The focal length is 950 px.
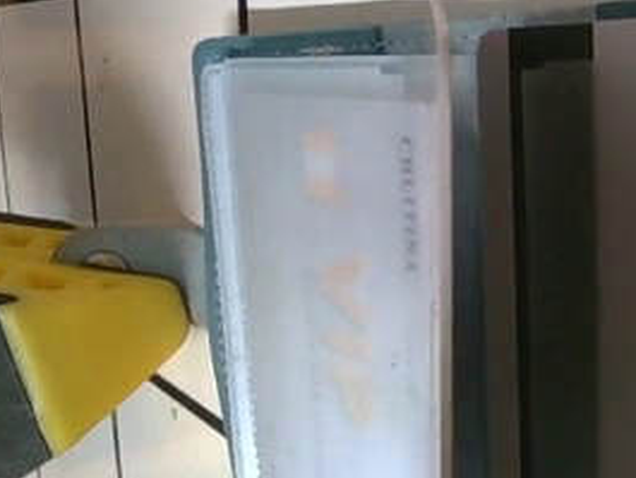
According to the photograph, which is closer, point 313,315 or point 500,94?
point 500,94

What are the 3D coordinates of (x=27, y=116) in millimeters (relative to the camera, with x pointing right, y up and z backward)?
(-95, 40, -323)

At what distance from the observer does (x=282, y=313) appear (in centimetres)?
15.3

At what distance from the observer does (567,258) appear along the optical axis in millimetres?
109

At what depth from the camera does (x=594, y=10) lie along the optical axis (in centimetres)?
10.5

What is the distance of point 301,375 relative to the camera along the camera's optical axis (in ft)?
0.496

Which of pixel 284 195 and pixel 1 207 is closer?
pixel 284 195

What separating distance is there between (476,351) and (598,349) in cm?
1.5

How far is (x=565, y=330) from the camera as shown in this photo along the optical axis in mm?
111

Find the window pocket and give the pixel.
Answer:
(320,282)

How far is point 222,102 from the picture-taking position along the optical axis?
15.8 cm

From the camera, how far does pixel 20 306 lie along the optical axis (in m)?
0.190

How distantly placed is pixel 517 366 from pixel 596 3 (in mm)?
44

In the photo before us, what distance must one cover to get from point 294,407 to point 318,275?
1.03 inches

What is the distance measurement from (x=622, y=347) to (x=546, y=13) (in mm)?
41

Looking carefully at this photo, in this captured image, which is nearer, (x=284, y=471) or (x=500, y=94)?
(x=500, y=94)

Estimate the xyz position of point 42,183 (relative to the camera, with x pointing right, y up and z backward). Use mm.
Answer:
(-89, 18, -321)

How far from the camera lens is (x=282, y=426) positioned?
16.0 centimetres
